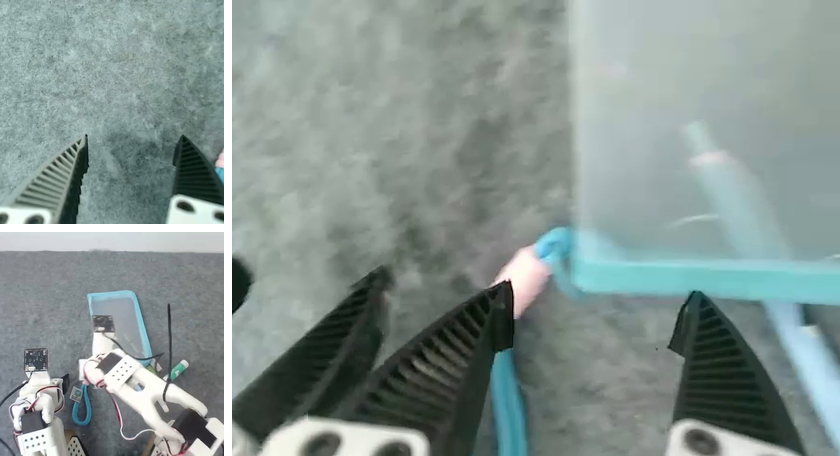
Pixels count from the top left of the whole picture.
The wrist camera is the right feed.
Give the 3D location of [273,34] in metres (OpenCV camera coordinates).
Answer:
(-0.109, -0.078, 0.171)

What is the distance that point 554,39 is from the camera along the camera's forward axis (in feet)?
0.48

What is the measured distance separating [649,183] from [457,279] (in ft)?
0.27

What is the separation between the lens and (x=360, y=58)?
0.537ft

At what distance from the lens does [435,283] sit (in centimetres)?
17.3

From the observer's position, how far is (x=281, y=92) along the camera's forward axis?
0.574ft

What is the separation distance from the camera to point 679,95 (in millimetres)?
138

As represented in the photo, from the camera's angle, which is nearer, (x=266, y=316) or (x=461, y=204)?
(x=461, y=204)

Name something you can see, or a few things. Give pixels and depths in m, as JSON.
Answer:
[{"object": "pink bead", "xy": [528, 270], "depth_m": 0.156}, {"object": "blue pen", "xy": [731, 195], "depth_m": 0.140}, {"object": "pouch", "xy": [688, 141], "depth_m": 0.140}]

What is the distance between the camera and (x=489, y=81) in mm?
153

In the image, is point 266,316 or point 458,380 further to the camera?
point 266,316

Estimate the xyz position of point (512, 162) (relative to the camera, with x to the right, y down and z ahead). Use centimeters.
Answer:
(-1.2, -2.4, 15.6)

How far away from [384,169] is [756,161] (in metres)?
0.14

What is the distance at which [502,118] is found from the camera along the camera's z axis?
154 millimetres

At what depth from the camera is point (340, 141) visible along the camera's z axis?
0.17m

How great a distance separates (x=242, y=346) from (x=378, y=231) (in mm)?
99

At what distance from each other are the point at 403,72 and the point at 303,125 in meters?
0.05

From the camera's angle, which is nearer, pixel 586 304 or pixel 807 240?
pixel 807 240
